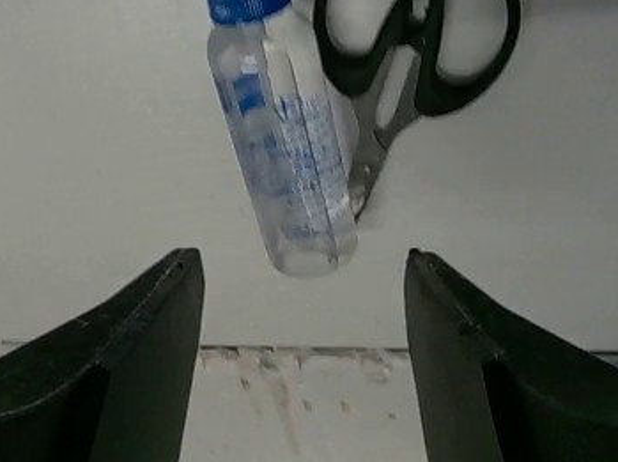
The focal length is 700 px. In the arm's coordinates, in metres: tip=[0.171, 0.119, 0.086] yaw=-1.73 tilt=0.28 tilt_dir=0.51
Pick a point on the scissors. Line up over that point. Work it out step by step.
Scissors: pixel (431, 94)
Where the gripper would land: (349, 73)
Offset right in the picture ≈ 0.026 m
Offset up in the picture ≈ -0.004 m
Picture right, in the arm's axes = (cos(yaw), sin(yaw)) = (cos(-1.73), sin(-1.73)) = (-0.159, -0.987)
Picture up, in the arm's axes = (-sin(yaw), cos(yaw)) = (0.987, -0.159)
Move = offset right · picture right + offset up · picture up = 0.026 · (-0.159, -0.987) + (-0.004) · (0.987, -0.159) = (-0.008, -0.025) m
Target = tip + move = (0.171, 0.119) + (-0.008, -0.025) = (0.163, 0.094) m
Distance to move = √((-0.008)² + (-0.025)²) = 0.026 m
Lined up already (within 0.02 m)? 0.026 ≥ 0.02, so no
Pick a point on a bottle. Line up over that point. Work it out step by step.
Bottle: pixel (268, 77)
Where the gripper would land: (349, 73)
Offset right in the picture ≈ -0.021 m
Offset up in the picture ≈ 0.007 m
Picture right, in the arm's axes = (cos(yaw), sin(yaw)) = (cos(-1.73), sin(-1.73)) = (-0.159, -0.987)
Picture up, in the arm's axes = (-sin(yaw), cos(yaw)) = (0.987, -0.159)
Move = offset right · picture right + offset up · picture up = -0.021 · (-0.159, -0.987) + 0.007 · (0.987, -0.159) = (0.010, 0.020) m
Target = tip + move = (0.171, 0.119) + (0.010, 0.020) = (0.181, 0.139) m
Distance to move = √(0.010² + 0.020²) = 0.022 m
Lined up already (within 0.02 m)? 0.022 ≥ 0.02, so no
